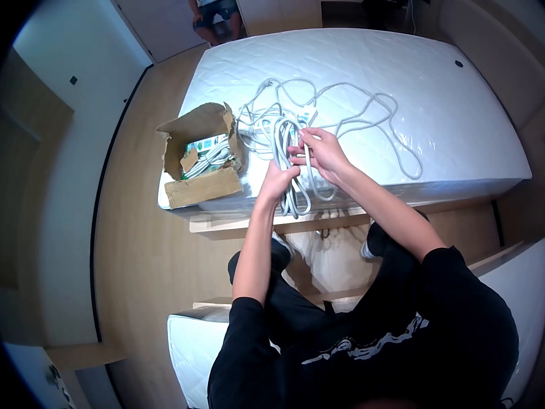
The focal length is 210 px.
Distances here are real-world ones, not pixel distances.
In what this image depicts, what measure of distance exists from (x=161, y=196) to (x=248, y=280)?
62.9cm

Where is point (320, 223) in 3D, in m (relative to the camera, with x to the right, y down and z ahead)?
(0.249, 0.101, 1.076)

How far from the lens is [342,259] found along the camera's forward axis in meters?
1.008

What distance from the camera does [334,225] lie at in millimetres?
1074

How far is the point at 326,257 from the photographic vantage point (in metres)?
1.037

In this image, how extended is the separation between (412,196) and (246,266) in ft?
1.912

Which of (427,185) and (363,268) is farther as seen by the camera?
(363,268)

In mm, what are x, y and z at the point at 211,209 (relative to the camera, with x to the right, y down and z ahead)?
(-228, 17, 764)

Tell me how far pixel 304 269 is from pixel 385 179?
62.7 cm

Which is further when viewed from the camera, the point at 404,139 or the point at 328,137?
the point at 404,139

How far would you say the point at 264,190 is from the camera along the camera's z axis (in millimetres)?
409

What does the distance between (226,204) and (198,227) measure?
0.302 metres

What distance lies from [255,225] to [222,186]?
26.7 centimetres

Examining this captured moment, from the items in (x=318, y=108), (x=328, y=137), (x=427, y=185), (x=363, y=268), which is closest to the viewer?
(x=328, y=137)

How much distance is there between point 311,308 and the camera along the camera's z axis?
497mm

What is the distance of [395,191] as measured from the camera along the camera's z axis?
61.3 centimetres

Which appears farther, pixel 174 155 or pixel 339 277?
pixel 339 277

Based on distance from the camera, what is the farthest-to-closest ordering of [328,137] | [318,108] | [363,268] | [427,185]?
[363,268]
[318,108]
[427,185]
[328,137]

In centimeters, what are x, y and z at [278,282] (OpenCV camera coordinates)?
(1.3, 18.9, 48.5)

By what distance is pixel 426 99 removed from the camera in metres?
0.648

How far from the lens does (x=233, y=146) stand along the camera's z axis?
63.3 cm

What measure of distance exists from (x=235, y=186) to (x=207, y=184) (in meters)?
0.090

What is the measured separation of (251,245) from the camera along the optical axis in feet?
1.327
